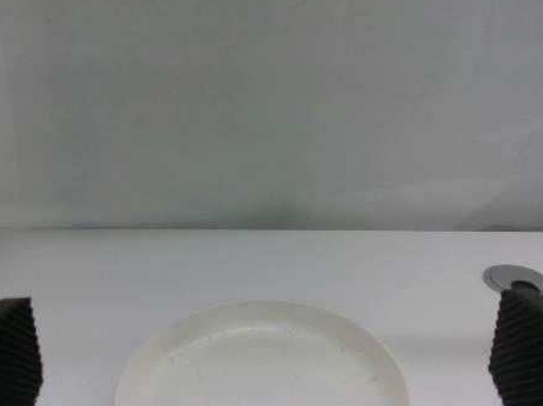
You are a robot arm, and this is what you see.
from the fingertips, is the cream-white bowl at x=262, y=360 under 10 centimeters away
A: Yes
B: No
B
